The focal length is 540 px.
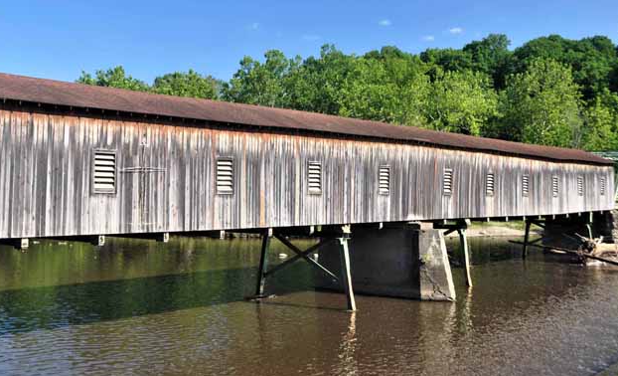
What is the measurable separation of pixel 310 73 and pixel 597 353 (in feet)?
196

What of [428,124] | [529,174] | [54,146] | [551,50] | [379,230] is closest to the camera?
[54,146]

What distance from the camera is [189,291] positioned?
878 inches

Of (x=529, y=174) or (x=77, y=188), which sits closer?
(x=77, y=188)

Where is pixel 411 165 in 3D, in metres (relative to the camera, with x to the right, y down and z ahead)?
(3.96, -0.86, 21.01)

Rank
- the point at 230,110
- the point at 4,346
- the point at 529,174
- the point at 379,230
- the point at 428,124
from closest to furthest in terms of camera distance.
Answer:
the point at 4,346 < the point at 230,110 < the point at 379,230 < the point at 529,174 < the point at 428,124

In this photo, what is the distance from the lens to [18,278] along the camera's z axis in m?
25.0

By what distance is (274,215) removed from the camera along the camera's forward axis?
1669 cm

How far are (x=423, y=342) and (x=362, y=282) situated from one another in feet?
21.1

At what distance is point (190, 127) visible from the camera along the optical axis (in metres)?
14.6

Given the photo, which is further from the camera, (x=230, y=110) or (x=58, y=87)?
(x=230, y=110)

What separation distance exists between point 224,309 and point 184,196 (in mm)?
6086

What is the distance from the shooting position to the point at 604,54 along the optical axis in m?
79.3

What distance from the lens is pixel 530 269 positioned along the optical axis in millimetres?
30108

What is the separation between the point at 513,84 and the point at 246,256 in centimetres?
3966

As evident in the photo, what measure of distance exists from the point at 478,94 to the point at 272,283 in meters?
39.1

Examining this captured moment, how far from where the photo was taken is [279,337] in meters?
15.7

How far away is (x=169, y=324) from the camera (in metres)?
17.0

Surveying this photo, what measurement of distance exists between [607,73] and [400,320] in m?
67.3

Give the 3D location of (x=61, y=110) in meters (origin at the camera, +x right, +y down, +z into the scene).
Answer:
(-5.60, -1.74, 12.12)

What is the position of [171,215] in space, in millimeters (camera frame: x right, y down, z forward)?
(-3617, 717, 14219)

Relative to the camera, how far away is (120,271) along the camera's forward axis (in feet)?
91.8
